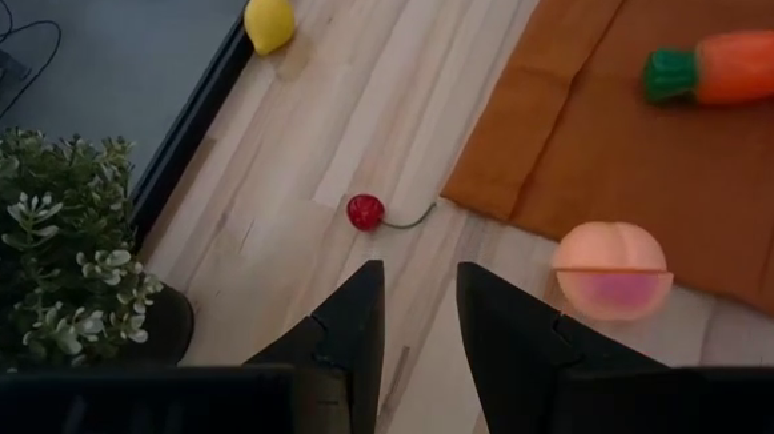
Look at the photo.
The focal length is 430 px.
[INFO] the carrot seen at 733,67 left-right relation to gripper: right
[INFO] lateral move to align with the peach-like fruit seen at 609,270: 9.7 centimetres right
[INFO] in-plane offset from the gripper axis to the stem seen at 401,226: 0.2 centimetres right and 5.7 centimetres down
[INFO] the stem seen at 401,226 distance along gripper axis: 18.0 centimetres
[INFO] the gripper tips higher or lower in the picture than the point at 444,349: higher
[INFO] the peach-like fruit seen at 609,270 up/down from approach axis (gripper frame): 4.1 centimetres down
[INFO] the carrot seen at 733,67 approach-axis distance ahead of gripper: 15.3 centimetres
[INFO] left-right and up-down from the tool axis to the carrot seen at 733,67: 18.3 centimetres right and 5.0 centimetres up
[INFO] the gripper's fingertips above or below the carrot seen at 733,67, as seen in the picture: below
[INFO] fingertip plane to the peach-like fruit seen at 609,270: 8.5 centimetres
